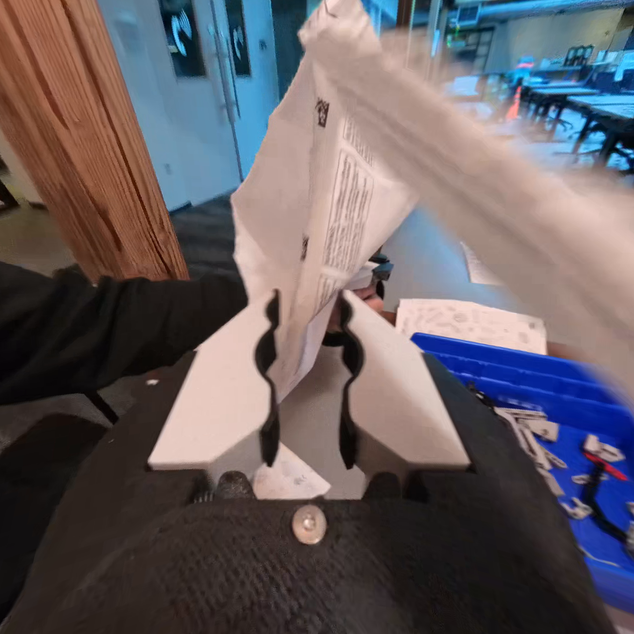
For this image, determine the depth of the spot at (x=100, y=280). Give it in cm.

The depth is 36.6 cm.

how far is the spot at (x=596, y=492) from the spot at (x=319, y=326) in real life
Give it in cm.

Straight line: 39.3 cm.

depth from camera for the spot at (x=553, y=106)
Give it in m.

It's roughly 4.432 m from the lens.

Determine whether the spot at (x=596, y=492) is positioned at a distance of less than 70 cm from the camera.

yes

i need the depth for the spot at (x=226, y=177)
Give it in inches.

I'd estimate 153.6 in.

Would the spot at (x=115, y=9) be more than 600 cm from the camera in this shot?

no

